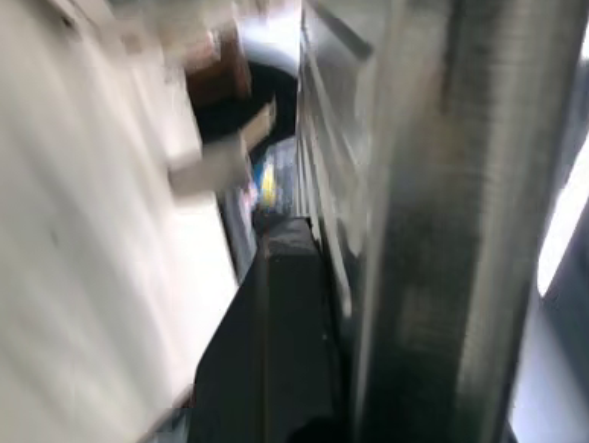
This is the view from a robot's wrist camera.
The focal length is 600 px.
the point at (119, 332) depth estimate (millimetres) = 310
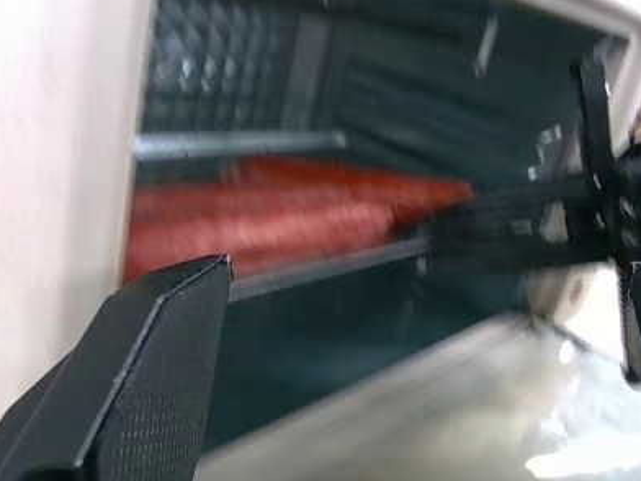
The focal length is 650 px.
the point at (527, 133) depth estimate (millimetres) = 342
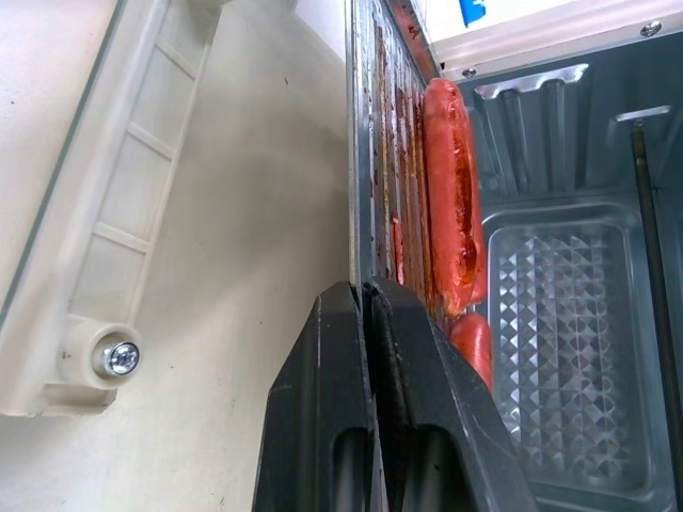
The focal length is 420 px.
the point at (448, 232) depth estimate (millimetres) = 162
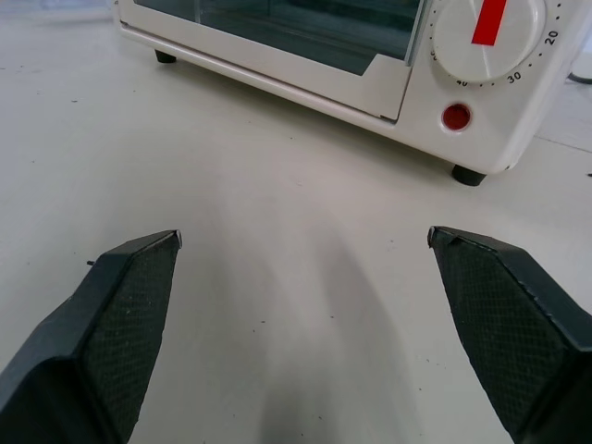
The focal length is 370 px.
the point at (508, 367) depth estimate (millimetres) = 68
